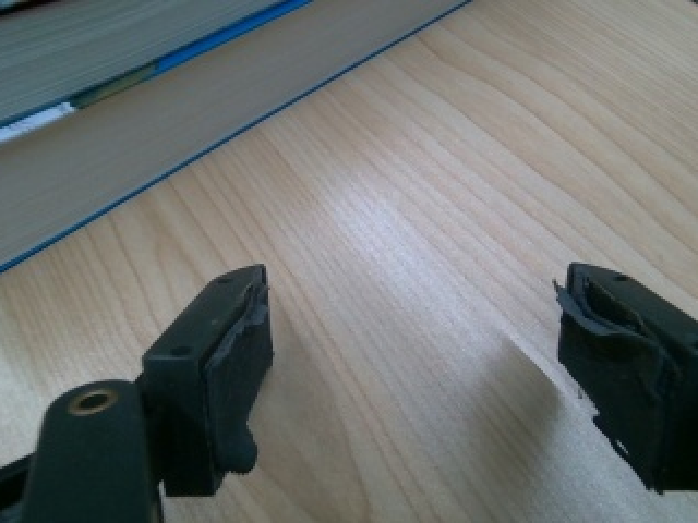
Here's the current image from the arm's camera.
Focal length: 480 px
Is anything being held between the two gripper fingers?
No, there is nothing between the gripper fingers.
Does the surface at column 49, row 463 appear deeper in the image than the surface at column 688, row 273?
no
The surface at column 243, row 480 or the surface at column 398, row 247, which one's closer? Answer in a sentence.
In the depth comparison of the surface at column 398, row 247 and the surface at column 243, row 480, the closer one is the surface at column 243, row 480.
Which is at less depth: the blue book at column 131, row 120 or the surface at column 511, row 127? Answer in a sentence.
In this photo, of the blue book at column 131, row 120 and the surface at column 511, row 127, the one closer to the camera is the blue book at column 131, row 120.
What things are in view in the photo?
A stack of books, a light wood-grain surface and two black gripper fingers are in view.
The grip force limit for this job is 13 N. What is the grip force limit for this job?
The grip force limit is 13 N.
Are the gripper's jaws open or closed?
They are open.
